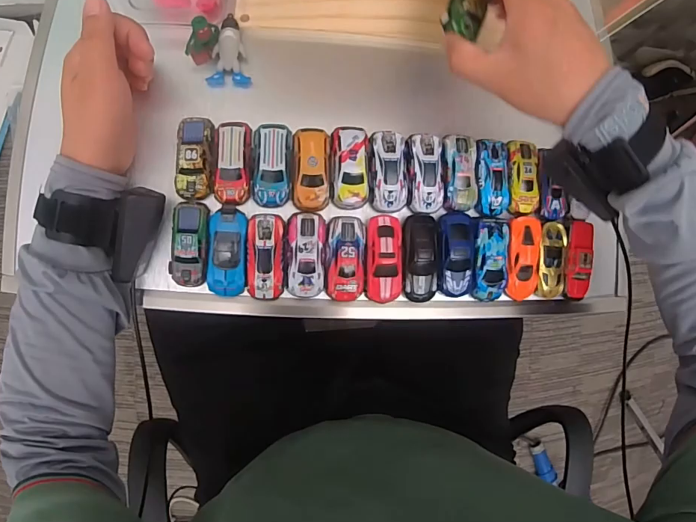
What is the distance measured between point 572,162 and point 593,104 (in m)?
0.054

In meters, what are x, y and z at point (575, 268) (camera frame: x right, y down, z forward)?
(0.205, 0.010, 0.380)

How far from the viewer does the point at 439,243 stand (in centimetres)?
36.6

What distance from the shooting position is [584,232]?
1.266 ft

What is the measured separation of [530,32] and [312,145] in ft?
0.595

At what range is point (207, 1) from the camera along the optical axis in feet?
1.038

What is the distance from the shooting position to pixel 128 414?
3.219ft

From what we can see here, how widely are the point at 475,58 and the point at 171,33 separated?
0.255 metres

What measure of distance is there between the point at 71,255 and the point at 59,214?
30mm

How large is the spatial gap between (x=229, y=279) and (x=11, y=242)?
0.203 metres

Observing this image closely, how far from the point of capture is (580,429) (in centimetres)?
52.6

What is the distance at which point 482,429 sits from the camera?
55.8cm

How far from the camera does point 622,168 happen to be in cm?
25.6

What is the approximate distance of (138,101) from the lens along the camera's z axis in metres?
0.343

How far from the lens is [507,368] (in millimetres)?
570

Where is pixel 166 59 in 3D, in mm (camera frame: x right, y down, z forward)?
(-155, -170, 344)

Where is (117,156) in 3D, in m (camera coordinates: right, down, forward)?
(-0.167, -0.073, 0.297)
